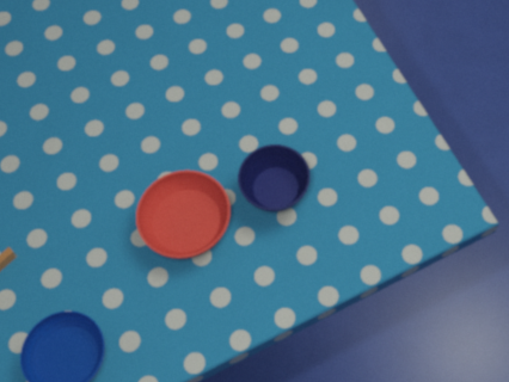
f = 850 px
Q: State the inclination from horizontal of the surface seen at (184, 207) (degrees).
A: 0
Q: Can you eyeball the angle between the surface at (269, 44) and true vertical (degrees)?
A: 90
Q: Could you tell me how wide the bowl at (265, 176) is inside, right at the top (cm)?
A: 7.8
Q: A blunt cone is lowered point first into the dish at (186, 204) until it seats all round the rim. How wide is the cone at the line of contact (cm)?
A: 10.2
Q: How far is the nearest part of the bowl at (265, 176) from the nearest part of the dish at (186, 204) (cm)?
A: 1.7
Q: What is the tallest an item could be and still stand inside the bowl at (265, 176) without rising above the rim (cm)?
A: 3.1
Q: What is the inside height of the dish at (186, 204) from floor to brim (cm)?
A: 2.3
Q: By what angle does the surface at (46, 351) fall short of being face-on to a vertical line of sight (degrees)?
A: 2
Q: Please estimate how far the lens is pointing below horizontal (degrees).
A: 65
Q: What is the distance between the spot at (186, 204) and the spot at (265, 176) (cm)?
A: 9.8
